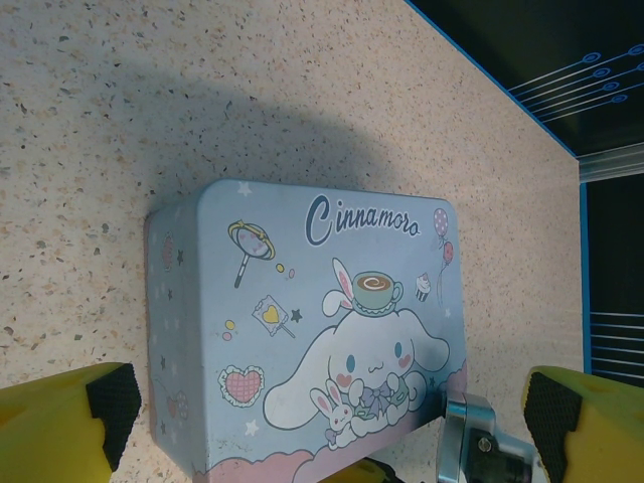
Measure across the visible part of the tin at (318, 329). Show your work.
Physical size ≈ 18.3 cm
Endpoints: (148, 333), (464, 327)
Size in the image = √((464 - 148)² + (333 - 327)²) = 316 px
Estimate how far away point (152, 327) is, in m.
0.19
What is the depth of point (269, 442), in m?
0.15
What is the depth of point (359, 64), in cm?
31.8
